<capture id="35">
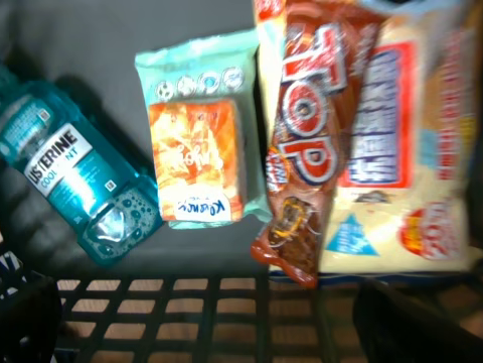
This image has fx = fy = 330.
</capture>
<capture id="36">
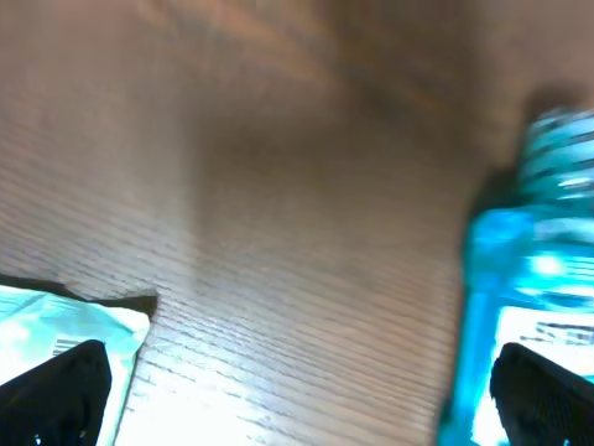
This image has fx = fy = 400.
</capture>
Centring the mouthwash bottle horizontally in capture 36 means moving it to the left.
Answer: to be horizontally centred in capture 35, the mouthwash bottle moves right.
